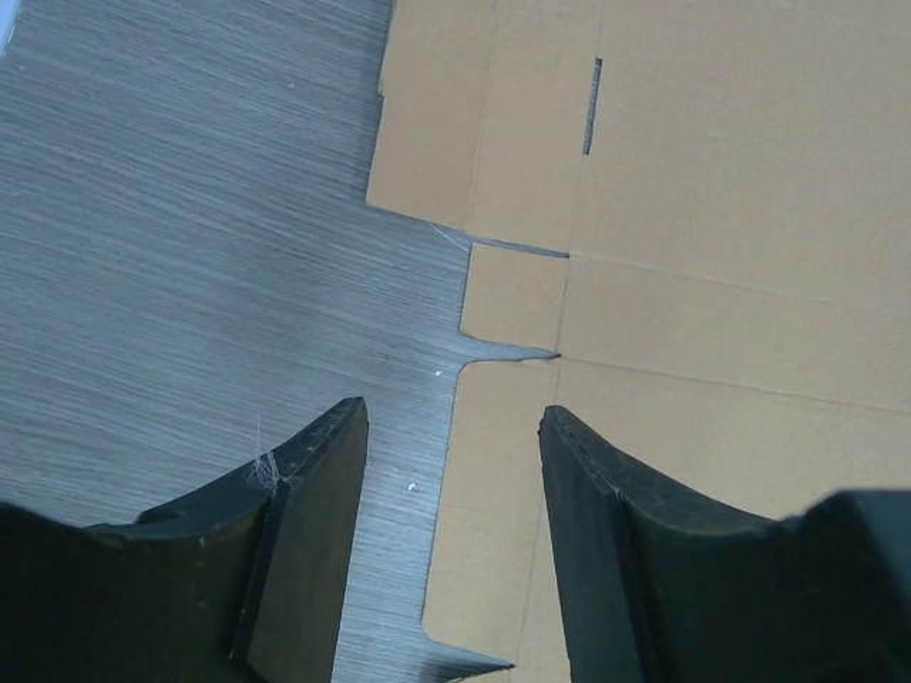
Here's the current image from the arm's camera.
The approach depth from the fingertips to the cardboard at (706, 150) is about 22.6 centimeters.
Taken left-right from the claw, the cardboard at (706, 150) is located 15.5 centimeters to the right.
